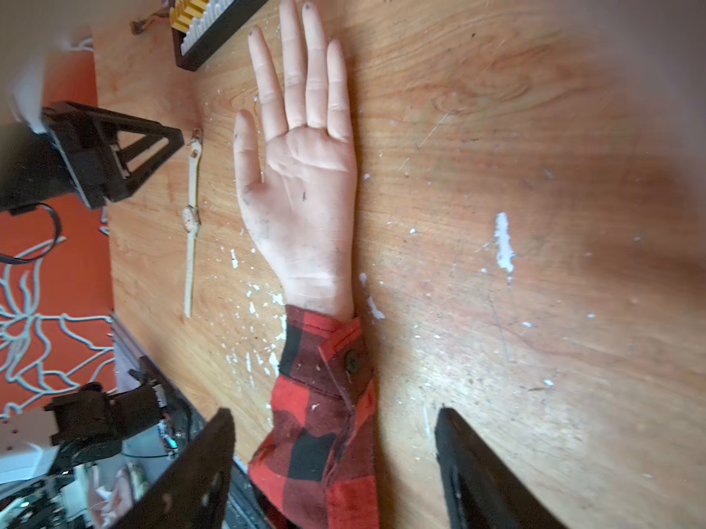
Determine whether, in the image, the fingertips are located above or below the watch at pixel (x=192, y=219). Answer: In the image, the fingertips are below the watch at pixel (x=192, y=219).
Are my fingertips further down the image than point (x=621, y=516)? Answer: No.
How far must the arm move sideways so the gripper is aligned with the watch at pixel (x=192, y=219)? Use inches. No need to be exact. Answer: I'd say 7 in to the left.
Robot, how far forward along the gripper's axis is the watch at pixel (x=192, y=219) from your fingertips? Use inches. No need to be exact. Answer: Something like 11 in.
